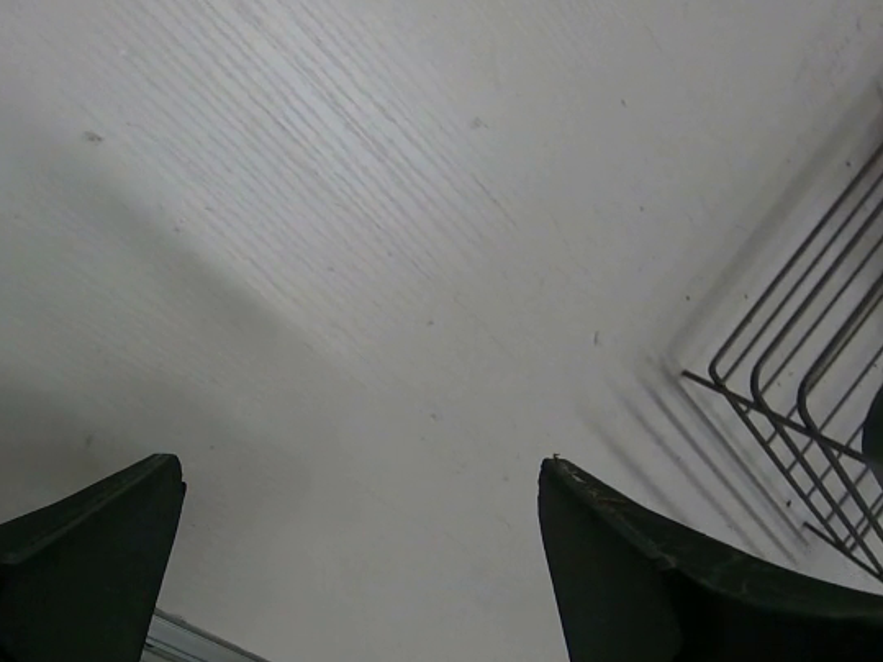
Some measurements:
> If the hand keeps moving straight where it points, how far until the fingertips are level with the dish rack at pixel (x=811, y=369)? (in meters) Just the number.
0.167
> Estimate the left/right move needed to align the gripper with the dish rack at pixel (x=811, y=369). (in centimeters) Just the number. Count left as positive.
-25.4
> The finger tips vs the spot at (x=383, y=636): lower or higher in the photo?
higher
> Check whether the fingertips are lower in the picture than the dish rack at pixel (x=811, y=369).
yes
